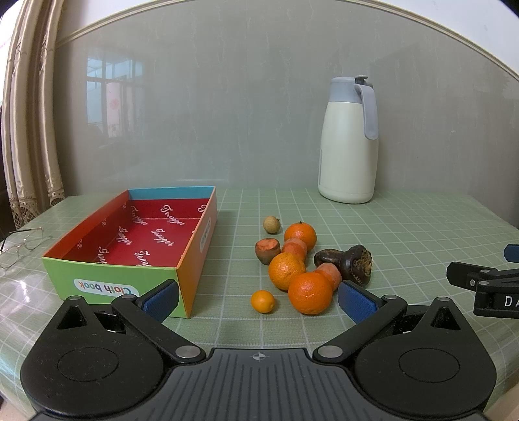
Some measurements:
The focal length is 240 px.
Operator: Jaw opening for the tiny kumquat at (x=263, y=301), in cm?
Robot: About 2.4 cm
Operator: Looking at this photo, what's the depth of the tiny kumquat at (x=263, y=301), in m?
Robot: About 0.216 m
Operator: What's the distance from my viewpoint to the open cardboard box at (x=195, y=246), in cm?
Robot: About 24.6 cm
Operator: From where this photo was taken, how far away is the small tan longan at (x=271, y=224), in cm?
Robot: About 36.4 cm
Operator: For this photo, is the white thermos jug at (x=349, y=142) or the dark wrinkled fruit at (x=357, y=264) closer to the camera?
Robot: The dark wrinkled fruit
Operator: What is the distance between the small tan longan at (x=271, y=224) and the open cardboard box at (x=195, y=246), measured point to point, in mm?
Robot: About 147 mm
